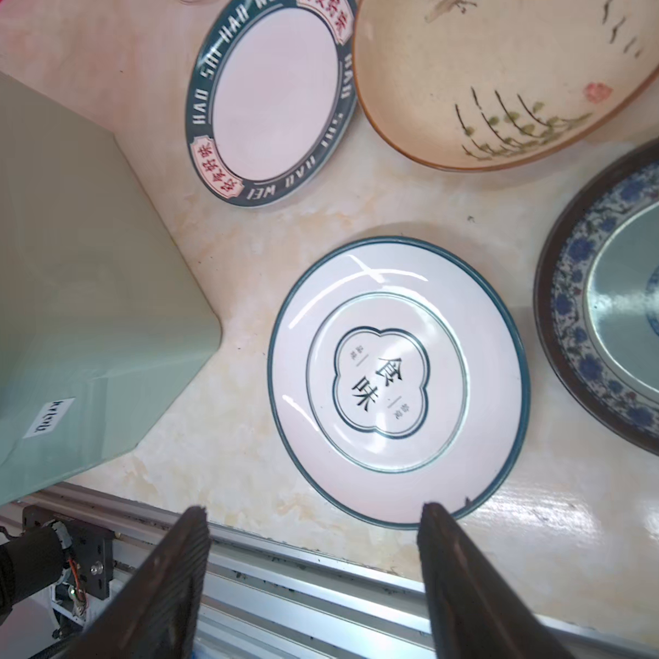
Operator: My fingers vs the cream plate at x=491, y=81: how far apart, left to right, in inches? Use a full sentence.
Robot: Laterally, the cream plate at x=491, y=81 lies away from the gripper tips by 4.5 in to the right.
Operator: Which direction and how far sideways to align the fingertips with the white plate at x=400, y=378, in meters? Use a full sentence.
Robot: The arm's lateral step to align the jaws with the white plate at x=400, y=378 is 0.063 m to the right.
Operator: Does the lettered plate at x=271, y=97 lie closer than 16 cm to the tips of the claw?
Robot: Nope
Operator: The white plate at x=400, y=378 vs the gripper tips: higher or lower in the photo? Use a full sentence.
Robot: The white plate at x=400, y=378 is higher in the photo.
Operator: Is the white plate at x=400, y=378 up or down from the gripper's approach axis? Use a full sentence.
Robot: To aim directly at the white plate at x=400, y=378, the end effector must shift, in its own frame, down.
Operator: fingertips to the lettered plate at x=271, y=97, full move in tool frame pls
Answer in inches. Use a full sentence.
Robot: In the end effector's own frame, reaching the lettered plate at x=271, y=97 takes a move of 1.2 in to the left, 4.0 in up and 11.6 in forward.
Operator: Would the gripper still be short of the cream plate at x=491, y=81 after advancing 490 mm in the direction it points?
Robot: Nope
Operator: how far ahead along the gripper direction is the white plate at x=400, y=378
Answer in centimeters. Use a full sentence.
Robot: The approach-axis offset between the TCP and the white plate at x=400, y=378 is 14.4 cm.
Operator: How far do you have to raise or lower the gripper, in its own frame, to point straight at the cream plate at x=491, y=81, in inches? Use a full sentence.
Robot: For the arm to point straight at the cream plate at x=491, y=81, its up/down shift in the tool frame is 4.2 in up.
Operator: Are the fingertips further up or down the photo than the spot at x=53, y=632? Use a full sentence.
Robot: The fingertips are further up in the photo.
